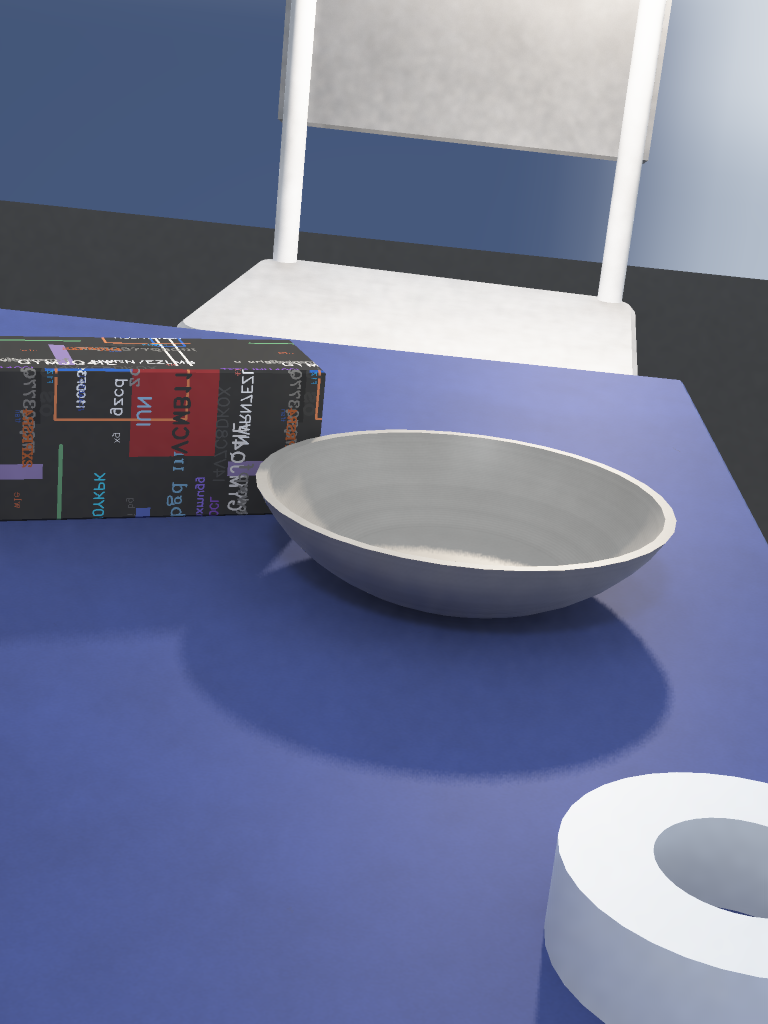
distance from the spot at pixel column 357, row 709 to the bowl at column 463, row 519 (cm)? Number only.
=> 12.4
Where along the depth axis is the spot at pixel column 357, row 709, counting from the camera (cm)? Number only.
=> 35.7
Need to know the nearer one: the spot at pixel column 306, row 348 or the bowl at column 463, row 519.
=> bowl at column 463, row 519
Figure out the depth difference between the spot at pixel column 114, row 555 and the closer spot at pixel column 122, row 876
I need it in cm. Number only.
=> 14.7
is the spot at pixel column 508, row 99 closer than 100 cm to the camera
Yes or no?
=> no
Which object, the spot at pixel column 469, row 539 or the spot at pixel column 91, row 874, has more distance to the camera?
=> spot at pixel column 469, row 539
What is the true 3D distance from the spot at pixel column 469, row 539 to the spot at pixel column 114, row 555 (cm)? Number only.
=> 10.3
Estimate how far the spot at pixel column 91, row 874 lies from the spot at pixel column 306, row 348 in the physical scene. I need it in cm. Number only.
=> 41.9
